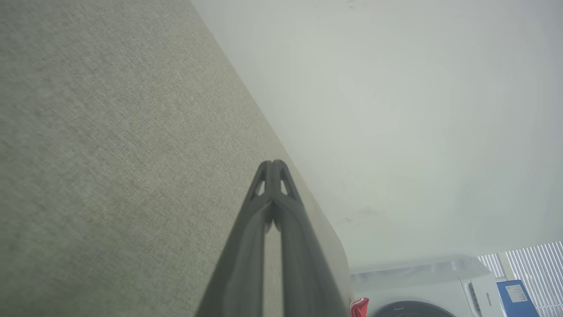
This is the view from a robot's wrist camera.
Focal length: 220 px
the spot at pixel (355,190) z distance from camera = 0.803 meters.
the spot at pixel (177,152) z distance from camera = 0.199 meters.
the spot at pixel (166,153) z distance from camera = 0.188 meters.
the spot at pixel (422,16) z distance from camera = 0.473 meters.
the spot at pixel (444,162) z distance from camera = 0.705 meters.
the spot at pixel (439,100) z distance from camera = 0.583 meters.
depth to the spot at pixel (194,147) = 0.221 meters.
